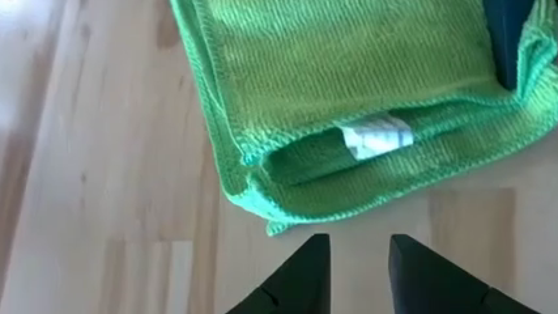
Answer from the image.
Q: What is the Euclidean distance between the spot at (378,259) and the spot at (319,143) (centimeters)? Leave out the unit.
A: 4.8
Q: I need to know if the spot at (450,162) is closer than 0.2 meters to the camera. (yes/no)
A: yes
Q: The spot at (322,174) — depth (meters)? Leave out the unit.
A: 0.147
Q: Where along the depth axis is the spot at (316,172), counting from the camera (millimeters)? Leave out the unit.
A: 147
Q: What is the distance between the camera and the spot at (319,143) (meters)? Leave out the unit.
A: 0.152
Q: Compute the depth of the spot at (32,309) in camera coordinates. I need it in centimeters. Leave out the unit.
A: 18.5
